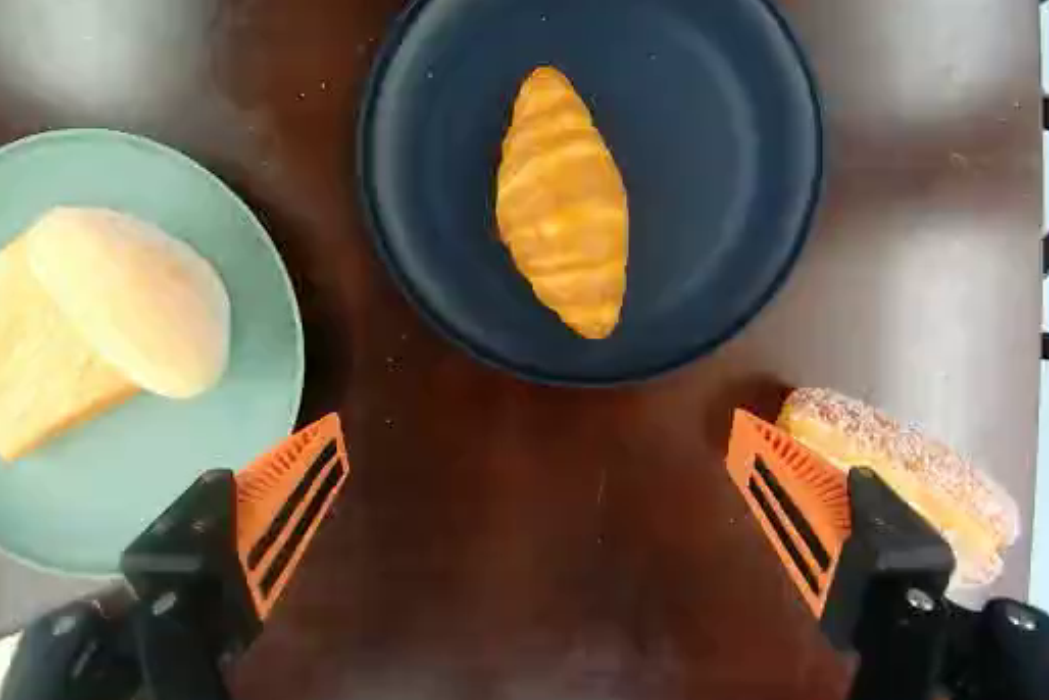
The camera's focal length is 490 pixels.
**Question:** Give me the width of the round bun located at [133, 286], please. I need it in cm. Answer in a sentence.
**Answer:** I'd estimate 6.5 cm.

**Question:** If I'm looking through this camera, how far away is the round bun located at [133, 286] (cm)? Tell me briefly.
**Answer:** Around 23.3 cm.

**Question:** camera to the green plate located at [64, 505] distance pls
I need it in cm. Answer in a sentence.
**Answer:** I'd say 29.1 cm.

